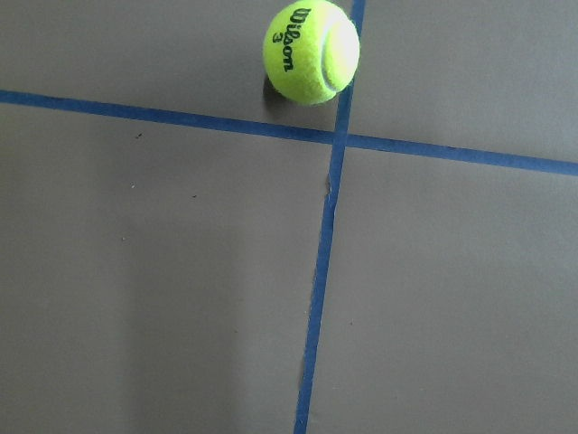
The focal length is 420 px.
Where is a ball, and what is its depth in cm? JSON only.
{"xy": [312, 41], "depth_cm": 26.2}
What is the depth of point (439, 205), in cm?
33.5
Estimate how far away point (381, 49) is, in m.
0.33
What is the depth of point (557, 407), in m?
0.35
